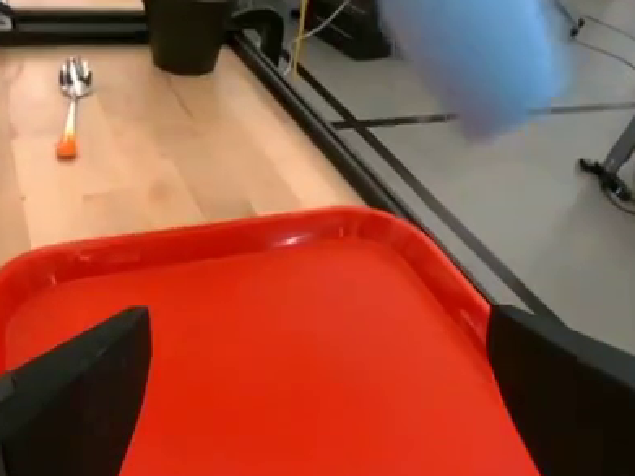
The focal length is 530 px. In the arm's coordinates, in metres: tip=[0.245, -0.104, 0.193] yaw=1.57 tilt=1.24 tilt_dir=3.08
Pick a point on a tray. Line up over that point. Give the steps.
Tray: at (323, 419)
Going straight down, the gripper lands: below the picture
Error right in the picture ≈ 0.056 m
Error up in the picture ≈ 0.102 m
Picture right, in the arm's axes = (cos(yaw), sin(yaw)) = (cos(1.57), sin(1.57)) = (0.001, 1.000)
Picture up, in the arm's axes = (-sin(yaw), cos(yaw)) = (-1.000, 0.001)
Move = error right × picture right + error up × picture up = 0.056 × (0.001, 1.000) + 0.102 × (-1.000, 0.001) = (-0.102, 0.056) m
Target = tip + move = (0.245, -0.104) + (-0.102, 0.056) = (0.143, -0.048) m
Distance to move = √((-0.102)² + 0.056²) = 0.116 m
Already lined up (within 0.02 m)? 0.116 ≥ 0.02, so no
